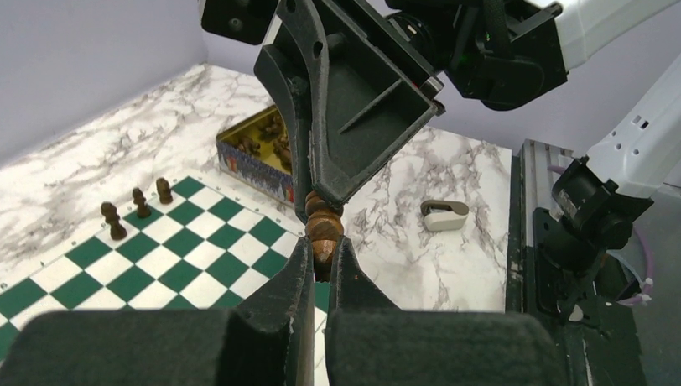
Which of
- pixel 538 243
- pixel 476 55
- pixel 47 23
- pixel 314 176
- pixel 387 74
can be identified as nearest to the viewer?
pixel 314 176

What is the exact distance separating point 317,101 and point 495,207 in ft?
1.586

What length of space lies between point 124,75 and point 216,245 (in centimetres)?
44.4

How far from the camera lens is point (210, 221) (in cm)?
48.2

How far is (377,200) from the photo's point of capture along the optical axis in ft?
1.818

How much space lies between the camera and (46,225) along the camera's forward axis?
452mm

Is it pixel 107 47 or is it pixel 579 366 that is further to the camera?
pixel 107 47

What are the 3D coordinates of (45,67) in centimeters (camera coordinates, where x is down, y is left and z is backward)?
(-19.0, 44.7, -55.4)

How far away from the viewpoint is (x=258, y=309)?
0.251 feet

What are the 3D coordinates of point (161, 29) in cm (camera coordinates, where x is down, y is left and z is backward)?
(-32.8, 36.0, -73.5)

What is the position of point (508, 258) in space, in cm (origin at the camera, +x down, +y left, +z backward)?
(9.0, -23.2, -49.5)

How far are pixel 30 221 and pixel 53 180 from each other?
0.267ft

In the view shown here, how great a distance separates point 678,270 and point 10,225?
0.888m

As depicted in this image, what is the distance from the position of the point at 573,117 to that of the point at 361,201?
0.455m

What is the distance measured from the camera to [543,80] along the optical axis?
264mm

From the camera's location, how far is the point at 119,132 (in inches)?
24.25

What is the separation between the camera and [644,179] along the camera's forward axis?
0.364 metres

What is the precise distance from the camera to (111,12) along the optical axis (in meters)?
0.626

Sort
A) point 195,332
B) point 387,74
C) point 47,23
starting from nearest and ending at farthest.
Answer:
point 195,332 → point 387,74 → point 47,23

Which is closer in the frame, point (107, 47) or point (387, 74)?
point (387, 74)

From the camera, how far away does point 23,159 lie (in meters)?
0.540

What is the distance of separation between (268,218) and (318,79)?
348mm

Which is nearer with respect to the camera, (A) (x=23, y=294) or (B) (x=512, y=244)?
(A) (x=23, y=294)
